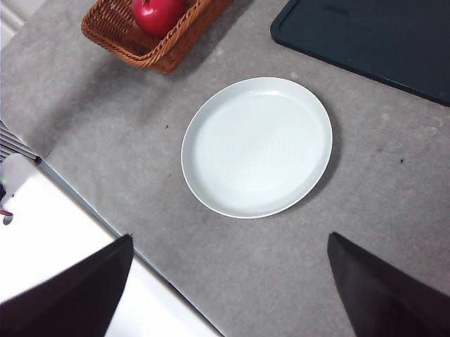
Which is the closer of the two, the white plate or the basket?
the white plate

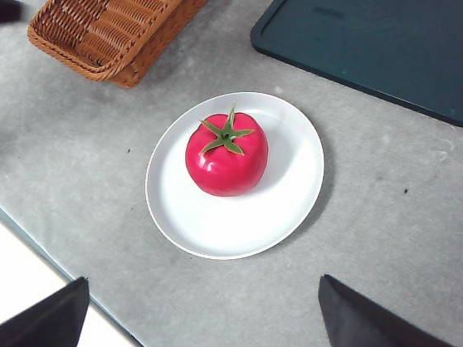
Which is the closer of the two, the basket or the white plate?
the white plate

